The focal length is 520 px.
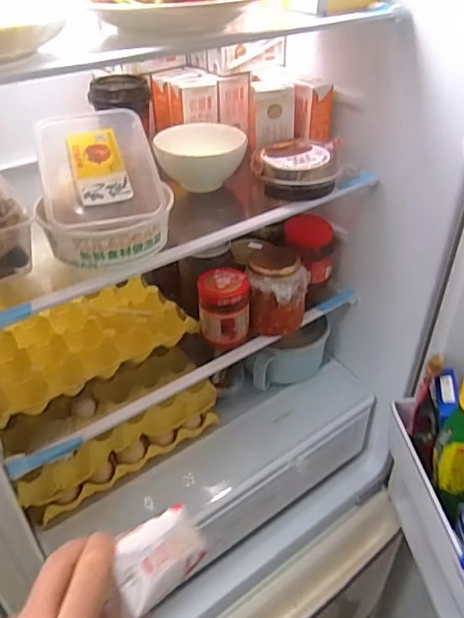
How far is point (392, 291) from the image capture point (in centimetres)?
78.5

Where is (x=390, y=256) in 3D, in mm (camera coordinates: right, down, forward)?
(230, -76, 761)

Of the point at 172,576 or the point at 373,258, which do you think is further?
the point at 373,258

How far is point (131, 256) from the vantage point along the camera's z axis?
0.53 m

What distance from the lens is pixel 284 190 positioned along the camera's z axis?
663 mm

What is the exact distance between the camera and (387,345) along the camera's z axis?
0.84m

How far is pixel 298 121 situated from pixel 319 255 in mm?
198

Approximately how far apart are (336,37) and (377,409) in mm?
600

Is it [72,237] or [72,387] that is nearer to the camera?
[72,237]

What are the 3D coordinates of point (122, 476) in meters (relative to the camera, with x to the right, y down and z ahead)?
(-0.153, 0.234, 0.730)

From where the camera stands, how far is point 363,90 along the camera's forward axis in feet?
2.21

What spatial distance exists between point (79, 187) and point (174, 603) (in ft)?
2.06

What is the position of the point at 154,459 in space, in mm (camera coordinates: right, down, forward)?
(-111, 215, 748)

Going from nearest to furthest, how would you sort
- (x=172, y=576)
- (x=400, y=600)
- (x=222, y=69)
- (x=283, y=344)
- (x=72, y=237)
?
(x=172, y=576) < (x=72, y=237) < (x=222, y=69) < (x=283, y=344) < (x=400, y=600)

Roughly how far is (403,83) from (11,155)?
55.3 cm

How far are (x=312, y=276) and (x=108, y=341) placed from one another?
32.4 cm

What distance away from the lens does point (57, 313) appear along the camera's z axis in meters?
0.74

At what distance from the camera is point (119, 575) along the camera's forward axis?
332 millimetres

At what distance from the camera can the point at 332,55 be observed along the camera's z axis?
2.213 feet

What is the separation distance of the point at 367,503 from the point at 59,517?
0.56 meters

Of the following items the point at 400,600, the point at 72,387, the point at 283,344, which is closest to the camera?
the point at 72,387

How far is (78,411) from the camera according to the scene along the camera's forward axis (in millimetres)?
732

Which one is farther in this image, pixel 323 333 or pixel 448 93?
pixel 323 333
